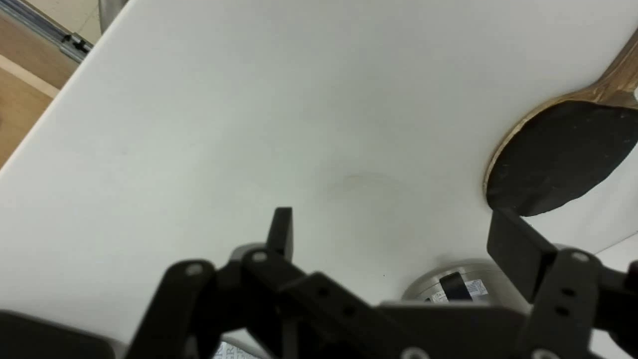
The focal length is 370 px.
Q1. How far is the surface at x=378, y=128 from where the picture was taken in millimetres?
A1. about 332 mm

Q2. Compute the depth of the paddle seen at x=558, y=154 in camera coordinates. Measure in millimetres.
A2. about 371 mm

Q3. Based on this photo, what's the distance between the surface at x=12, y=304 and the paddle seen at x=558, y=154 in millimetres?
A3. about 616 mm

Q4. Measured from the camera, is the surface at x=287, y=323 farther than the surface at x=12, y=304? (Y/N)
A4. N

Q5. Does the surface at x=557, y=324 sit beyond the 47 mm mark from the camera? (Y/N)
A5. Y

